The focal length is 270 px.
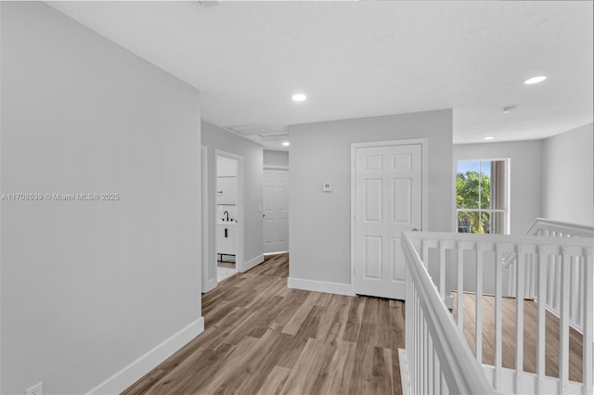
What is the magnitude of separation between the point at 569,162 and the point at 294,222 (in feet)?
15.0

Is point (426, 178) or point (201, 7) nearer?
point (201, 7)

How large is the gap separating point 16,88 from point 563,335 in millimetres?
3614

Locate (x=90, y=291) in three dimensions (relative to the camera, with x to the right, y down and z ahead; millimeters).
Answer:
(-1290, 589, 1671)

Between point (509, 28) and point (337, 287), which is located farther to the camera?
point (337, 287)

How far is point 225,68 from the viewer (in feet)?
7.13

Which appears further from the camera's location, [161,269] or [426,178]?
[426,178]

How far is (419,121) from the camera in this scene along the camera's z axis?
333 cm

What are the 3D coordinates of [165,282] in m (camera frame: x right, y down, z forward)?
(-1.10, 0.71, 2.25)

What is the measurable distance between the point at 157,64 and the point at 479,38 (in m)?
2.32

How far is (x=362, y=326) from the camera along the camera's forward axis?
2803mm

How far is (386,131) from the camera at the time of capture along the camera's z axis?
3.48 meters

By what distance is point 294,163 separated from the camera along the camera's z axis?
3936mm

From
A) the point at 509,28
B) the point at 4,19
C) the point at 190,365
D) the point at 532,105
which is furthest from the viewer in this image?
the point at 532,105

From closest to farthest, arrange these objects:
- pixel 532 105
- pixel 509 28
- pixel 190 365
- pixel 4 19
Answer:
pixel 4 19
pixel 509 28
pixel 190 365
pixel 532 105

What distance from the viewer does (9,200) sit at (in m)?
1.31

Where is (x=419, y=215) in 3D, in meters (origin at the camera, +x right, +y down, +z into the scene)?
(1.54, 0.23, 3.34)

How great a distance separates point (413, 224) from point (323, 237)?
47.2 inches

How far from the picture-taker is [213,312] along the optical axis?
311cm

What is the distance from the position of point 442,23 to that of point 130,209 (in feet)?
7.83

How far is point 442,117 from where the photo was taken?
10.7 ft

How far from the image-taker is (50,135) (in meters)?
1.47

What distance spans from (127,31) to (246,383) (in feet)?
8.30
